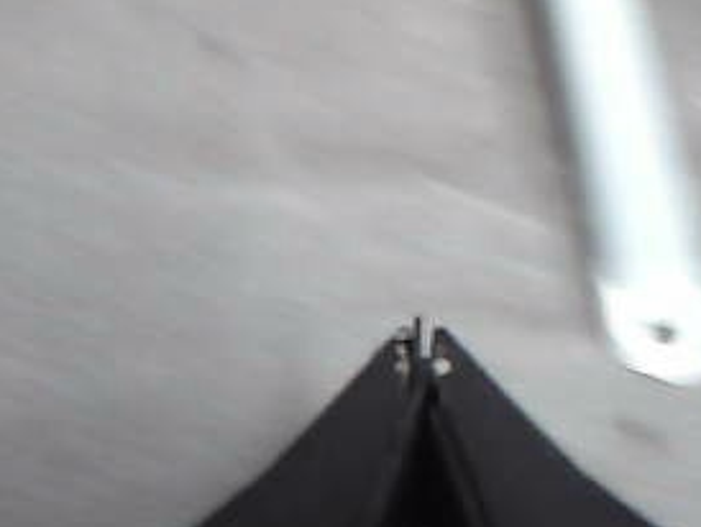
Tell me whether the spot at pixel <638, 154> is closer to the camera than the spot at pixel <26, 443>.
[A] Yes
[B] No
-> [B]
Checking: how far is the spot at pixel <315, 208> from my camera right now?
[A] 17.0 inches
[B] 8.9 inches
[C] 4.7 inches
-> [B]
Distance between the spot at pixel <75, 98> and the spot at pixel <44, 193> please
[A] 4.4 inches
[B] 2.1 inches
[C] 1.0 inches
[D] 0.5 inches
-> [C]
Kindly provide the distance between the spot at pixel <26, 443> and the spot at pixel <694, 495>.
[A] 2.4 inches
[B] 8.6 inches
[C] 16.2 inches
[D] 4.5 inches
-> [D]
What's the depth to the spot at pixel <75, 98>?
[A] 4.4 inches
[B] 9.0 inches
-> [B]
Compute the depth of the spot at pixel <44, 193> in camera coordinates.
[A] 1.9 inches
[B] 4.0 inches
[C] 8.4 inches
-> [C]
